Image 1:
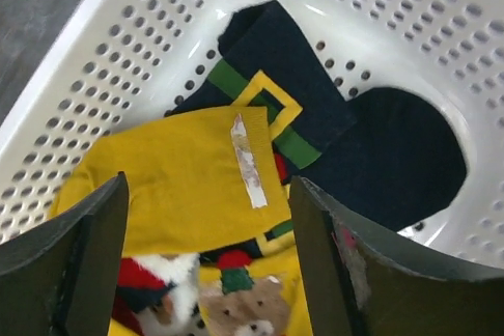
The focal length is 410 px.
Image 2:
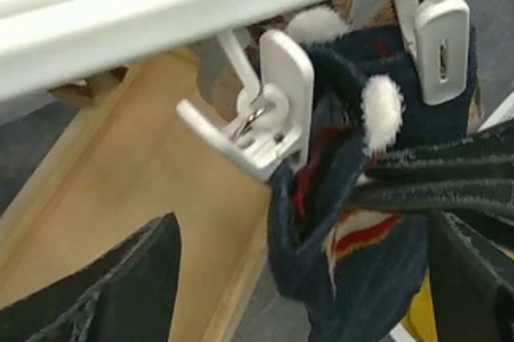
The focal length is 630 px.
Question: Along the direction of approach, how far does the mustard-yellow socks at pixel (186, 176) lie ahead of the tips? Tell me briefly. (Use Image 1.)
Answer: 5.5 cm in the pointing direction.

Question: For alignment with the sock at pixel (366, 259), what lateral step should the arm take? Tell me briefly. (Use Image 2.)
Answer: Approximately 2.2 cm to the right.

